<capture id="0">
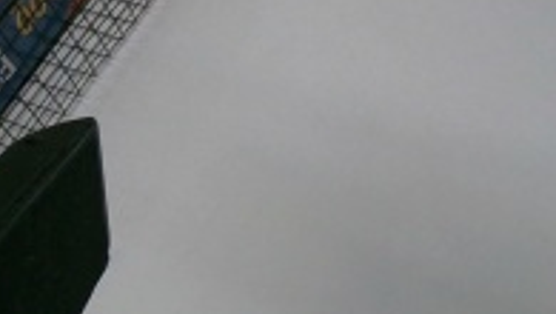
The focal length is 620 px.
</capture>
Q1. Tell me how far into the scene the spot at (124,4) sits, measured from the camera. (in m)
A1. about 0.354 metres

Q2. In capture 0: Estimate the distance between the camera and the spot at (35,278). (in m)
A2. about 0.073 metres

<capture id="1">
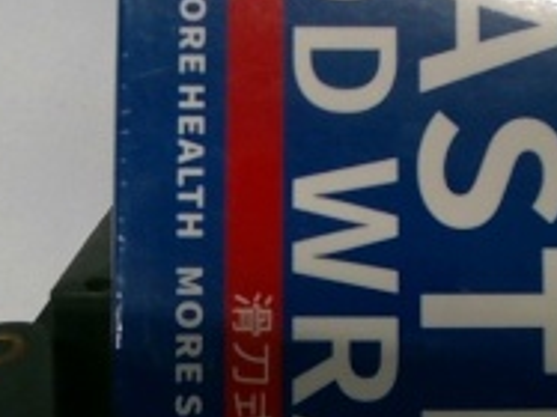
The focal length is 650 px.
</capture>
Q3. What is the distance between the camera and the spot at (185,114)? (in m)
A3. about 0.055 metres

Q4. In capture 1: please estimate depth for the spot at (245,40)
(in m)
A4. about 0.055 metres

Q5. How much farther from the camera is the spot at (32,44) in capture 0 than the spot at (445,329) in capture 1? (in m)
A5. 0.276 metres

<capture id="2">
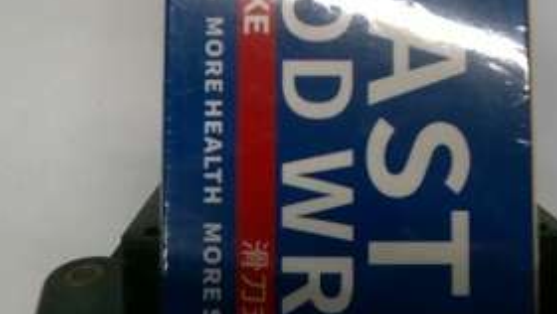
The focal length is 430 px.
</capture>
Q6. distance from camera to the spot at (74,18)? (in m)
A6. about 0.114 metres

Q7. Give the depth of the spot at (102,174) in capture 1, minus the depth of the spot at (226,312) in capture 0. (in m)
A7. -0.086 metres

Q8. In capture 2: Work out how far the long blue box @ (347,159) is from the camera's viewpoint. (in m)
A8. about 0.054 metres

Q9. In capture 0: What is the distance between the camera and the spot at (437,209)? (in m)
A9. about 0.266 metres

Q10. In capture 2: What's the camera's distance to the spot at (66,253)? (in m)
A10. about 0.111 metres

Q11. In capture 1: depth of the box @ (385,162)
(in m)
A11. about 0.055 metres

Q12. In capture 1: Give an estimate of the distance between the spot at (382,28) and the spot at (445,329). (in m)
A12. about 0.026 metres

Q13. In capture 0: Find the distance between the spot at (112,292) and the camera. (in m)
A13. about 0.276 metres

